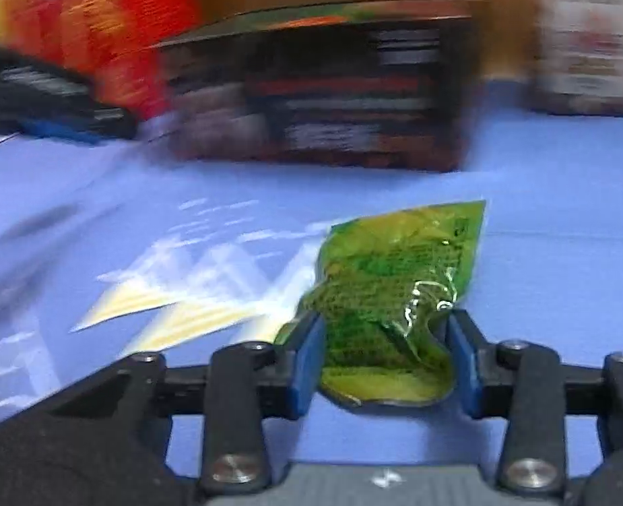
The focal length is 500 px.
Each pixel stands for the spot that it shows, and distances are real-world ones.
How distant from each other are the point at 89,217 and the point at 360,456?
0.738ft

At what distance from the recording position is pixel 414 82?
24.1cm

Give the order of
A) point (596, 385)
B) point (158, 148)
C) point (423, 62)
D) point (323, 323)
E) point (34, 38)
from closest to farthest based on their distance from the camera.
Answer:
point (596, 385), point (323, 323), point (423, 62), point (158, 148), point (34, 38)

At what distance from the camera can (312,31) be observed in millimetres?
250

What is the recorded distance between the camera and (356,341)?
137 mm

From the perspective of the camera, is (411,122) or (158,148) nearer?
(411,122)

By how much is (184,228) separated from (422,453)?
0.559 ft

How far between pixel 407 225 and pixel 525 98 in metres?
0.24

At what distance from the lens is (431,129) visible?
0.25m

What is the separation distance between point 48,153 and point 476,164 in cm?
35.8

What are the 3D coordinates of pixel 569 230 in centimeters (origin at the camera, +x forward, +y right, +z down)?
(19.2, 10.9, -0.8)

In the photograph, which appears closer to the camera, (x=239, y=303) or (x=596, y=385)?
(x=596, y=385)

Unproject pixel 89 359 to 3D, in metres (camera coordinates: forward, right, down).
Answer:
(0.187, -0.091, 0.044)

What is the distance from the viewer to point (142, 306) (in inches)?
8.25

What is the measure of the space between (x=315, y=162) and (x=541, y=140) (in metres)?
0.14

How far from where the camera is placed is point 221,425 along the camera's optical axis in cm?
7.1

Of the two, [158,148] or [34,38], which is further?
[34,38]

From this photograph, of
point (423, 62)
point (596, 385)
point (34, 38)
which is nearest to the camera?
point (596, 385)

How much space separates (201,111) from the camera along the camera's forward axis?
31.4cm

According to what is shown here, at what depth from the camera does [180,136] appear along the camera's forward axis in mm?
335

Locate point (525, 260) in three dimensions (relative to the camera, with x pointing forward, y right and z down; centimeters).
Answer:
(18.4, 8.3, 0.4)

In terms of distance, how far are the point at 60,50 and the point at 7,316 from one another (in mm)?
352

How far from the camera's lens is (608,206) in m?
0.20
